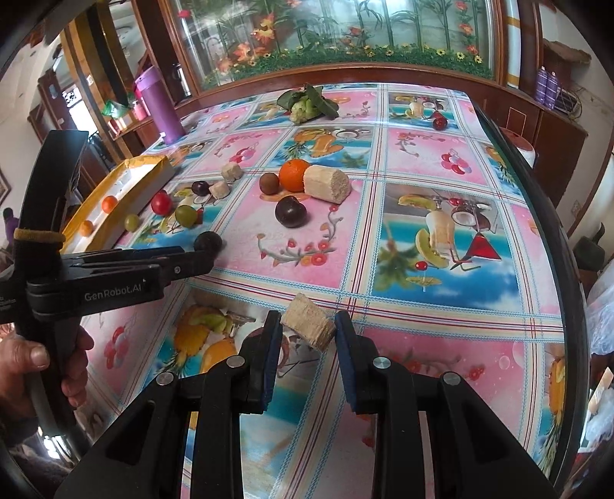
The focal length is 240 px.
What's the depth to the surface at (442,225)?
About 176 millimetres.
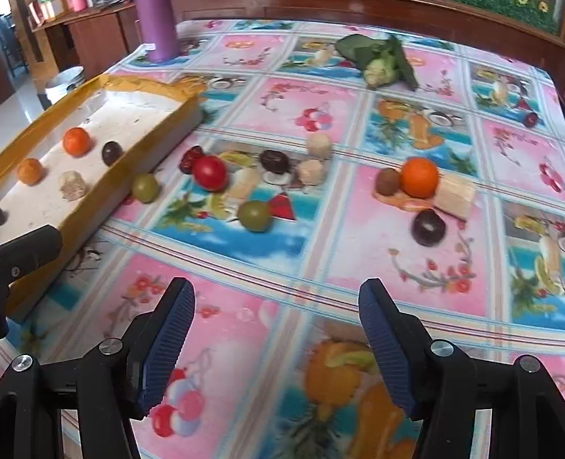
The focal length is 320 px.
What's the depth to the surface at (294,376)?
About 179 millimetres.
